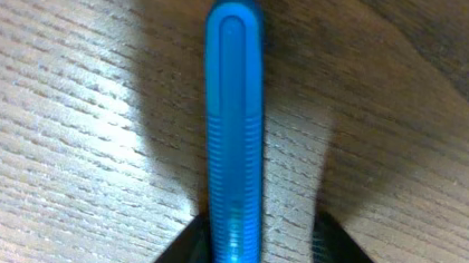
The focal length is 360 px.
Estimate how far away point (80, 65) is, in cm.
7.5
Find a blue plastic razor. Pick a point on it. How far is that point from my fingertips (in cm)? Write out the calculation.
Where the fingertips would meet: pixel (251, 231), depth: about 9.5 cm
Blue plastic razor: pixel (233, 26), depth: about 6.4 cm
Forward = object depth - fingertip depth = 6.4 - 9.5 = -3.1 cm
Right of the fingertips: about -0.3 cm
Down from the fingertips: about -4.7 cm
Straight-line distance = sqrt(forward^2 + right^2 + down^2) = sqrt((-3.1)^2 + (-0.3)^2 + (-4.7)^2) = 5.6 cm
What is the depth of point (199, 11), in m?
0.07
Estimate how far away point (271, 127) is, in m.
0.08
